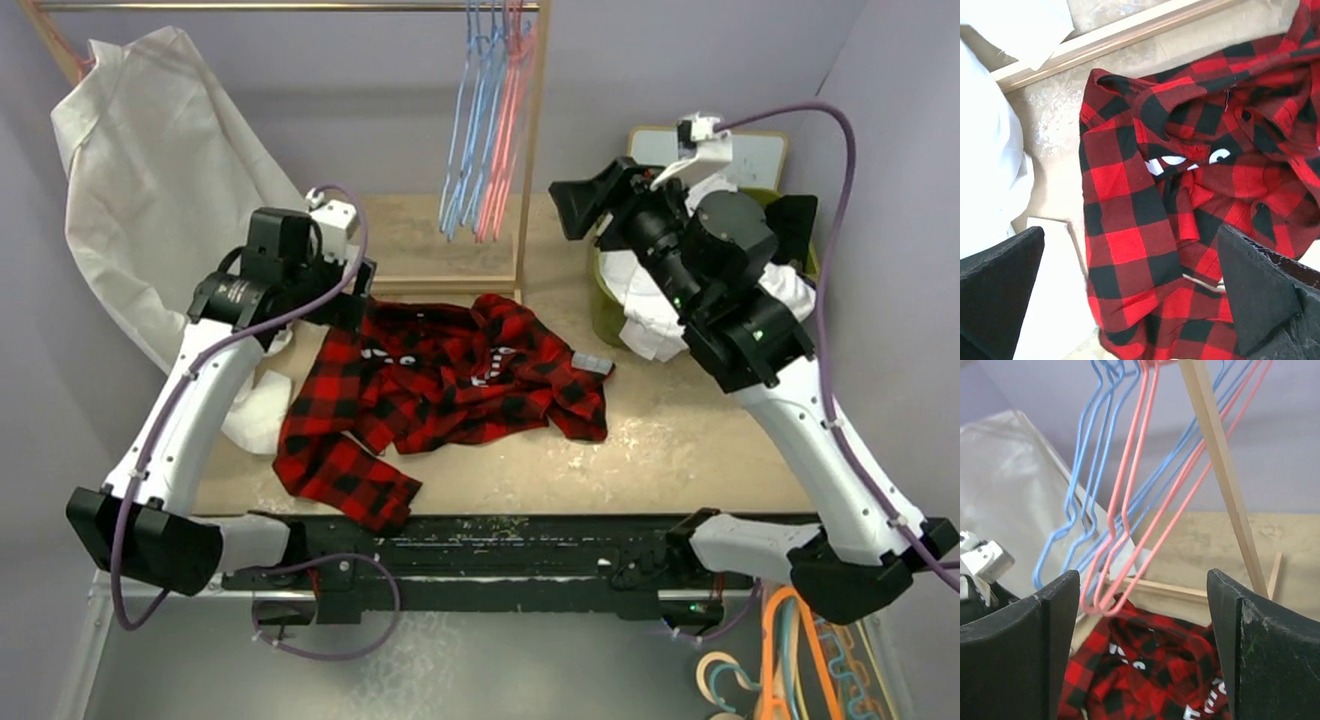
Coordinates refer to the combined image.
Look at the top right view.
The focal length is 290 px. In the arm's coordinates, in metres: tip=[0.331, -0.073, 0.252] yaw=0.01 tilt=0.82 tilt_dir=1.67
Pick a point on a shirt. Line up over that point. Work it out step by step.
Shirt: pixel (1202, 172)
Where the gripper would land: (1152, 202)
Offset right in the image ≈ 0.057 m
Offset up in the image ≈ 0.033 m
Image right, in the arm's axes = (cos(yaw), sin(yaw)) = (cos(0.01), sin(0.01)) = (1.000, 0.010)
Image up, in the arm's axes = (-sin(yaw), cos(yaw)) = (-0.010, 1.000)
Move = offset right * image right + offset up * image up = 0.057 * (1.000, 0.010) + 0.033 * (-0.010, 1.000) = (0.057, 0.034) m
Goal = tip + move = (0.331, -0.073) + (0.057, 0.034) = (0.388, -0.039) m
Length of the move = sqrt(0.057^2 + 0.034^2) = 0.066 m
Lined up already (within 0.02 m)? 0.066 >= 0.02, so no
